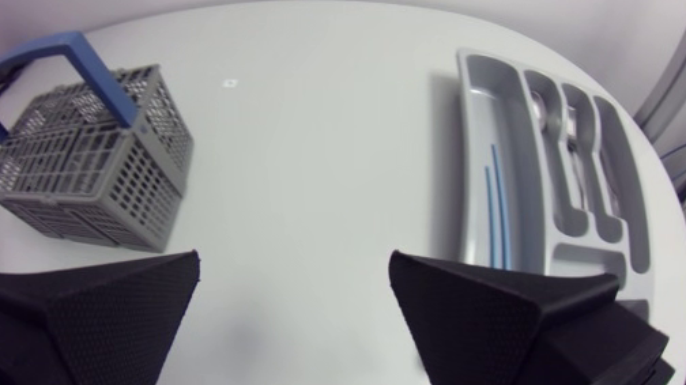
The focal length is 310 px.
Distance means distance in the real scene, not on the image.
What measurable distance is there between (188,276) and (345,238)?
193mm

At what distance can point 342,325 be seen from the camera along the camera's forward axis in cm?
24.2

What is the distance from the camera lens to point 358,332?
0.24 m

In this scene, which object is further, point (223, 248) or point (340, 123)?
point (340, 123)

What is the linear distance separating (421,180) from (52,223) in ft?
1.29

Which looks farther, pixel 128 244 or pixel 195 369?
pixel 128 244

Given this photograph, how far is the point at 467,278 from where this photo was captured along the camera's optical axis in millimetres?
74

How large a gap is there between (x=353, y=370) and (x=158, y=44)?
59.8 centimetres

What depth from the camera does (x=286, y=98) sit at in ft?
1.21

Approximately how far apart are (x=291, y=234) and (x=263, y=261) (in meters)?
0.04

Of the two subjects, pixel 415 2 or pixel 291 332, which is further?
pixel 415 2

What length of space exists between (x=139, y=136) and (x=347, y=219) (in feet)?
0.65

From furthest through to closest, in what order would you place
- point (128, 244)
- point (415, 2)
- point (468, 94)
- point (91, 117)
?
point (415, 2)
point (468, 94)
point (128, 244)
point (91, 117)

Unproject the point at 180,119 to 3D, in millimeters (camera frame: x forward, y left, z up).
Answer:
(286, 169, 77)

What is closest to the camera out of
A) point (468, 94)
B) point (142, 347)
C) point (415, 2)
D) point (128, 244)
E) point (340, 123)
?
point (142, 347)

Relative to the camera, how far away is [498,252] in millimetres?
273

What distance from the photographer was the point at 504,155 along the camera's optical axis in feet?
1.09

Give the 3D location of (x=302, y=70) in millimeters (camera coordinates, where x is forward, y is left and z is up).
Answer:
(399, 52, 168)

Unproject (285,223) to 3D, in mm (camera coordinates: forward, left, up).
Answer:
(286, 54, -30)

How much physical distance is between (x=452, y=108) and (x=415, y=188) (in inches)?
5.33

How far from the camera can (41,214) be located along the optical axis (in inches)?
7.53

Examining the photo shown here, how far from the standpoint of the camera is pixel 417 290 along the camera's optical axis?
9.7 centimetres

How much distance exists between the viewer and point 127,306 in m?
0.06
